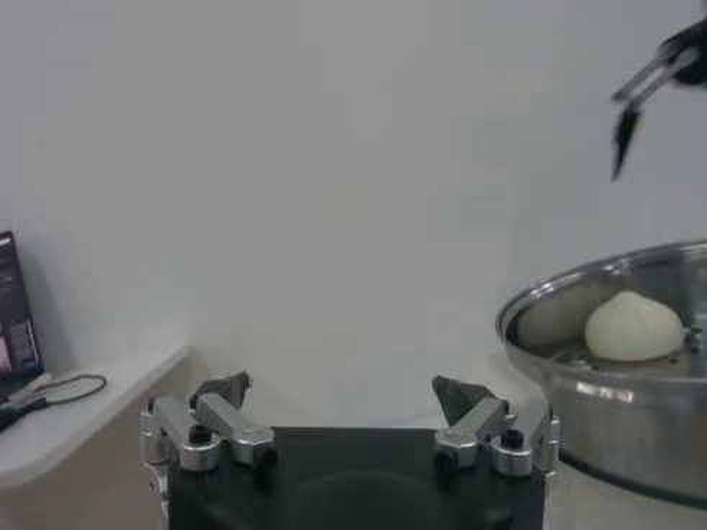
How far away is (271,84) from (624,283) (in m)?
0.528

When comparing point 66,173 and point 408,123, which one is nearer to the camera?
point 408,123

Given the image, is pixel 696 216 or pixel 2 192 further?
pixel 2 192

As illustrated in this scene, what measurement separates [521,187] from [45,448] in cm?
65.9

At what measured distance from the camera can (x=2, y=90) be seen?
73.2cm

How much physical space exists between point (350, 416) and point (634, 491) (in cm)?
51.5

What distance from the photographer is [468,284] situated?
70.9 centimetres

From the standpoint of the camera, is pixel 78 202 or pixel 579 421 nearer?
pixel 579 421

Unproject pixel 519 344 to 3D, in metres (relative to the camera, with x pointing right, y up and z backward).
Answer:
(0.142, -0.069, -0.417)

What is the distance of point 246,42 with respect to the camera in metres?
0.691

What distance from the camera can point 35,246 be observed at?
0.764m

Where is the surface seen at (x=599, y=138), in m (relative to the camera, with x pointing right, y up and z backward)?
(0.331, 0.170, -0.656)

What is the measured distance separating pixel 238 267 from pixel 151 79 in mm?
317

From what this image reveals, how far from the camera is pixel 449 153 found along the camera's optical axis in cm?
68.5

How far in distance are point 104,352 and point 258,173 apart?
1.325 feet

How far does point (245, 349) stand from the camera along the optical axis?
75.5cm

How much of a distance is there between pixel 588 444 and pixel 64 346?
2.650ft

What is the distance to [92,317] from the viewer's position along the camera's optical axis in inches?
30.36

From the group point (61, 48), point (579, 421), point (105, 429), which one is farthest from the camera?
point (105, 429)

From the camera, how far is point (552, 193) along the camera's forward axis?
676 millimetres

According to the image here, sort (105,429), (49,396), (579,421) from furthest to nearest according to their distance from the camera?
(105,429)
(49,396)
(579,421)

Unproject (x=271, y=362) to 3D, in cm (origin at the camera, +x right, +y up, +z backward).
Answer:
(-13.3, -15.6, -75.4)

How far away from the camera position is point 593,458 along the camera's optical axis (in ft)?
0.981
